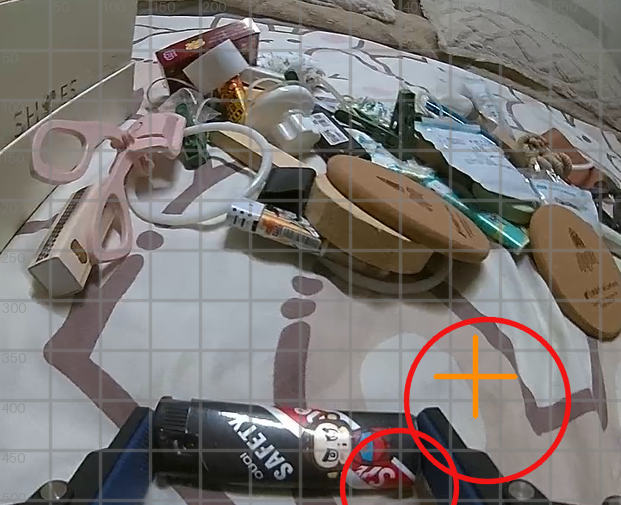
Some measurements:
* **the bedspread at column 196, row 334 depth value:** 13.2 centimeters.
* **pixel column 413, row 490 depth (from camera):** 9.8 centimeters.
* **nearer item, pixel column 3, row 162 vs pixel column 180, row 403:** Pixel column 180, row 403.
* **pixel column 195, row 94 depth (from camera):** 26.2 centimeters.
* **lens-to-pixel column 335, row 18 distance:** 70.8 centimeters.
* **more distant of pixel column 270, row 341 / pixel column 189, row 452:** Pixel column 270, row 341.
